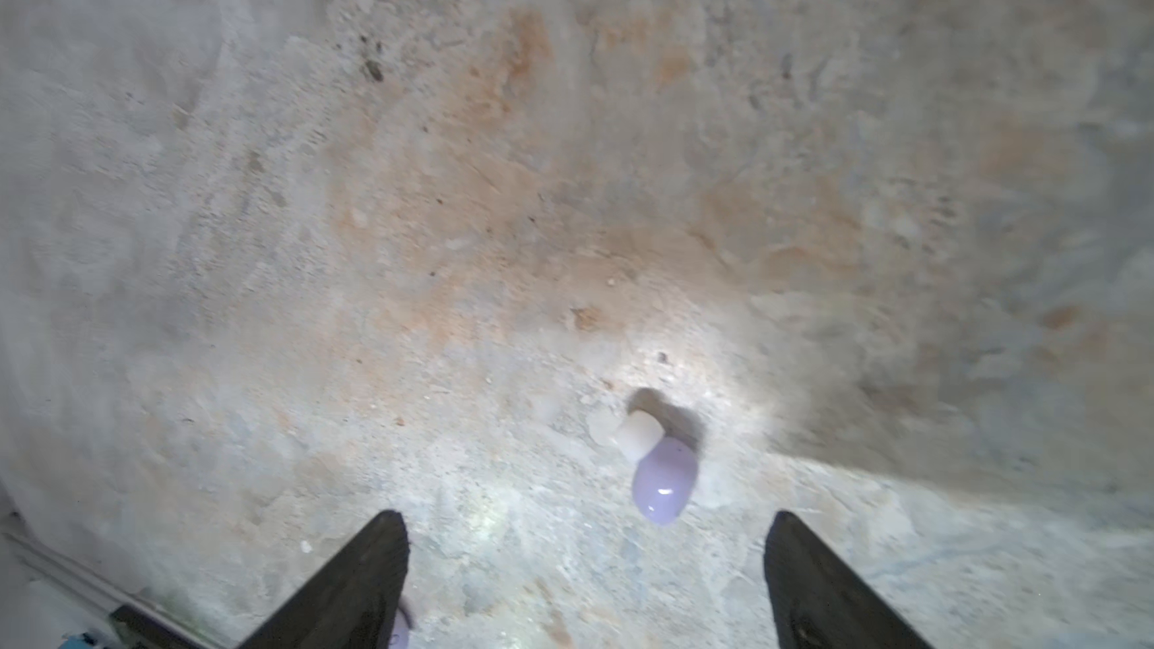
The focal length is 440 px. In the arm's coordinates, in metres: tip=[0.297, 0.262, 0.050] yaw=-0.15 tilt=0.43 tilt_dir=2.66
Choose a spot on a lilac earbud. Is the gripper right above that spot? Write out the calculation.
Lilac earbud: pixel (662, 480)
Where the gripper would land: (619, 439)
Error right in the picture ≈ 0.013 m
Error up in the picture ≈ -0.008 m
Picture right, in the arm's axes = (cos(yaw), sin(yaw)) = (cos(-0.15), sin(-0.15)) = (0.989, -0.149)
Picture up, in the arm's axes = (-sin(yaw), cos(yaw)) = (0.149, 0.989)
Move = error right × picture right + error up × picture up = 0.013 × (0.989, -0.149) + (-0.008) × (0.149, 0.989) = (0.012, -0.010) m
New position = tip + move = (0.297, 0.262) + (0.012, -0.010) = (0.309, 0.252) m
Distance to move = √(0.012² + (-0.010)²) = 0.016 m
Lined up (within 0.02 m)? 0.016 < 0.02, so yes
